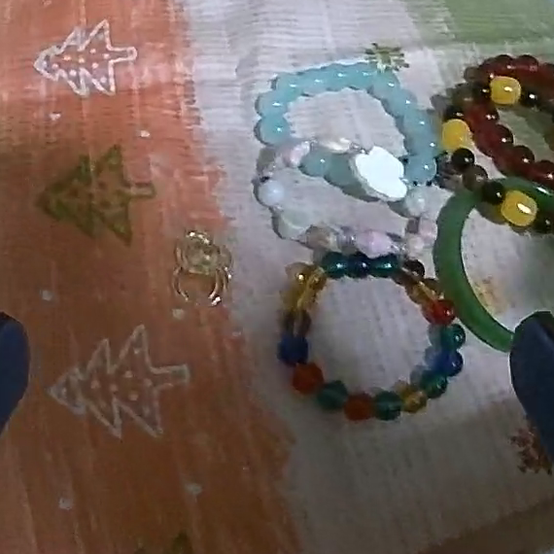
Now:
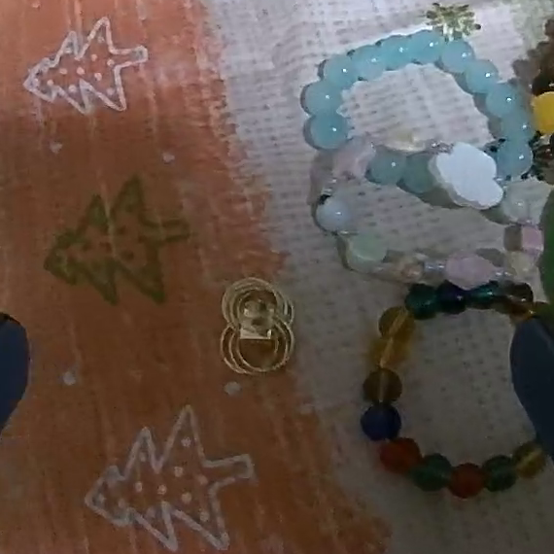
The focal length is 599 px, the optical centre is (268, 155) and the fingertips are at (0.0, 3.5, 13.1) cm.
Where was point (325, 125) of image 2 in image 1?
[272, 126]
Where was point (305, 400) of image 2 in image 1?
[235, 328]
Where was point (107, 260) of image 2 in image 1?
[88, 206]
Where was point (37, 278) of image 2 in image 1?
[28, 214]
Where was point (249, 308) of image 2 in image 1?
[198, 253]
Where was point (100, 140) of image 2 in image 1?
[91, 116]
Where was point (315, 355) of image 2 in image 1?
[246, 295]
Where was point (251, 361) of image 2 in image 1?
[195, 294]
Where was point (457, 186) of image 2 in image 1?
[370, 180]
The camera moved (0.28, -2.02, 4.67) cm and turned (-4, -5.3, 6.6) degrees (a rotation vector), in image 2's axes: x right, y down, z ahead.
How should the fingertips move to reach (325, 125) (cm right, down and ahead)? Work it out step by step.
Match in image 1: (272, 126)
Lens distortion: small
With the camera's turn undone = (272, 126) rotated by (4, 5.3, -6.6) degrees = (322, 80)
Shift in y = 80 - 125 = -45 px
Pixels from centre = 80 - 155 = -75 px
Depth = (focal length · move down - pixels from centre · move ahead) / shift = (599 · (-2.02) - (-75) · 4.67) / (-45) = (-1209.98 - (-350.25)) / (-45) = -859.73 / (-45) = 19.1 cm
Right of the camera = (x - centre x) · depth / focal length = (325 - 268) · 19.1 / 599 = 1.8 cm
Down from the camera = (y - centre y) · depth / focal length = (125 - 155) · 19.1 / 599 = -1.0 cm
Offset = (right, down, depth) - fingertips = (1.8, -1.0, 19.1) - (0.0, 3.5, 13.1) = (1.8, -4.5, 6.0) cm
Between the fingers? no
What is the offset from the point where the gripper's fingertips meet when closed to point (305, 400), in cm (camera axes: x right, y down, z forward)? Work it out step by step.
Match in image 1: (235, 328)
Lens distortion: too large to triangulate
Depth ≈ 14.4 cm
Right of the camera ≈ 1.0 cm
Down from the camera ≈ 6.3 cm
Offset = (right, down, depth) - fingertips = (1.0, 6.3, 14.4) - (0.0, 3.5, 13.1) = (1.0, 2.8, 1.3) cm
Between the fingers? no
